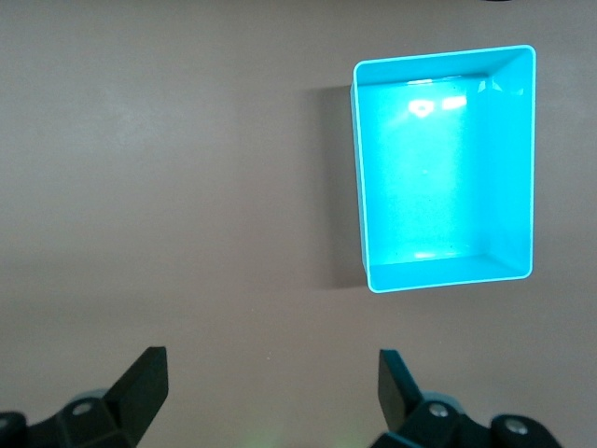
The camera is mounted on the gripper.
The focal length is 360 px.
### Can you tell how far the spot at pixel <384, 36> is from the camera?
around 0.558 m

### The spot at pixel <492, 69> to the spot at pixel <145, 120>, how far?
around 0.548 m

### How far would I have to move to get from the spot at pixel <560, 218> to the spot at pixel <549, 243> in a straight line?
around 0.044 m

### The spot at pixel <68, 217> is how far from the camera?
around 0.605 m

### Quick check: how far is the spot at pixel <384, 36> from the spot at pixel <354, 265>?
around 0.370 m

